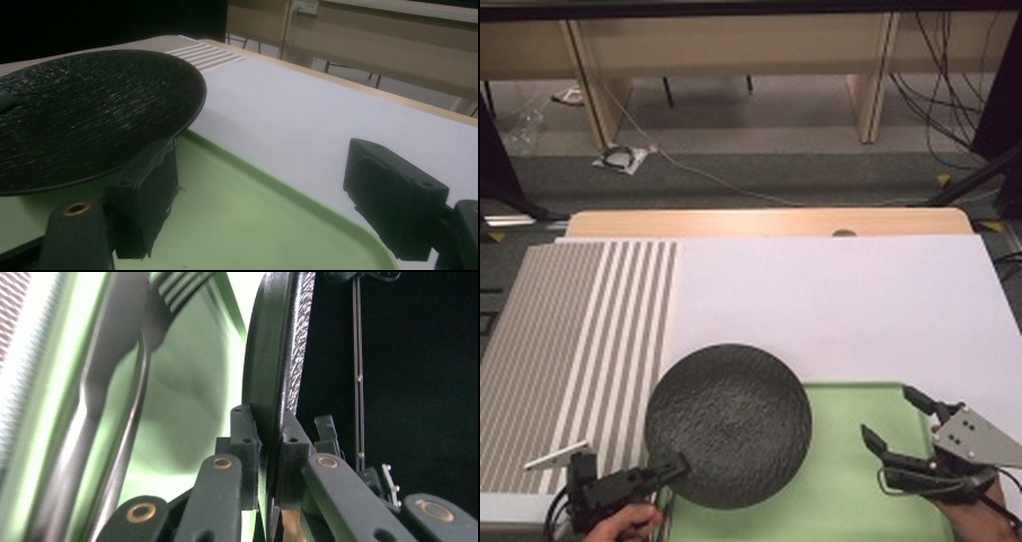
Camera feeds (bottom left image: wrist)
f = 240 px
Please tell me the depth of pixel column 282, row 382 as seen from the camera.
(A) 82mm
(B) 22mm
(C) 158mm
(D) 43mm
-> (A)
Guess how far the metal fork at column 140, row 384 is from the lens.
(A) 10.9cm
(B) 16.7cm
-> (A)
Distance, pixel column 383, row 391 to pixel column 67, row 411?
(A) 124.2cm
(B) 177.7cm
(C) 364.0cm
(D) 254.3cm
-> (A)
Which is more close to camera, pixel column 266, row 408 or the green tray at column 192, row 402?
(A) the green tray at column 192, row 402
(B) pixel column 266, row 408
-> (B)
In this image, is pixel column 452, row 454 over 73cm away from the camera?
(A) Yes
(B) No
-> (A)
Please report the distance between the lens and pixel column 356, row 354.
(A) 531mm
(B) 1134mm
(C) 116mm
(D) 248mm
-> (B)
